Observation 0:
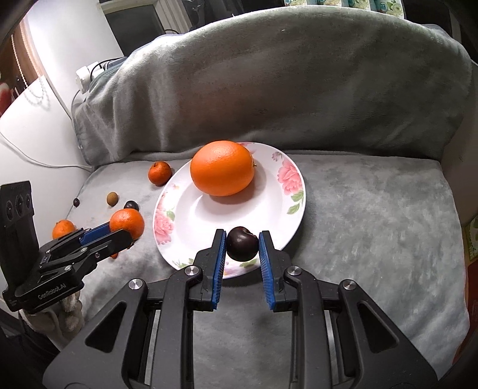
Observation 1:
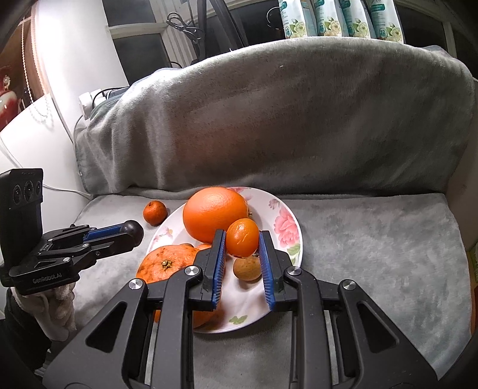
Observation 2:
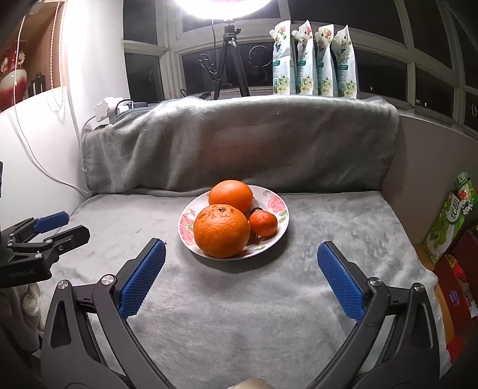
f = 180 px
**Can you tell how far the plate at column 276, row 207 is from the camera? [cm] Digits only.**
30.6

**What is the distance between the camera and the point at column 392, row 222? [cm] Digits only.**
24.6

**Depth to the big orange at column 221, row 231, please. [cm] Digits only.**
20.3

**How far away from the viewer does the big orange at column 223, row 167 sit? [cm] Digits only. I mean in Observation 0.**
18.8

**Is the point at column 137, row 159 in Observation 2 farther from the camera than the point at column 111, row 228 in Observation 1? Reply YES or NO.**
YES.

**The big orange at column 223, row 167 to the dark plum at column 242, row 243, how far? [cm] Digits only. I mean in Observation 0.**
9.3

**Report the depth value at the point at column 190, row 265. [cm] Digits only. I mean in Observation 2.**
24.7

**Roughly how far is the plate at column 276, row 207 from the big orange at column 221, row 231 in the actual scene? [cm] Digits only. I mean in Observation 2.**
13.3

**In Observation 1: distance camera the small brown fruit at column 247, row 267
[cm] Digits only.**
15.8

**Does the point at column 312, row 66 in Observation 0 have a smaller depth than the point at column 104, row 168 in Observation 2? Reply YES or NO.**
YES.

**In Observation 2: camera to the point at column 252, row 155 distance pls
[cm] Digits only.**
35.4

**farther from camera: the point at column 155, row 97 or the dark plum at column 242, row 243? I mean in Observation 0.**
point at column 155, row 97

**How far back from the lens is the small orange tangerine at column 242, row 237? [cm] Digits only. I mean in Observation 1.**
11.8

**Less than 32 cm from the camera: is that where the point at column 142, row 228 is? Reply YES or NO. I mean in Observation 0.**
YES.

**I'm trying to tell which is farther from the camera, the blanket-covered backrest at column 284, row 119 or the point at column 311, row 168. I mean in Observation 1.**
point at column 311, row 168

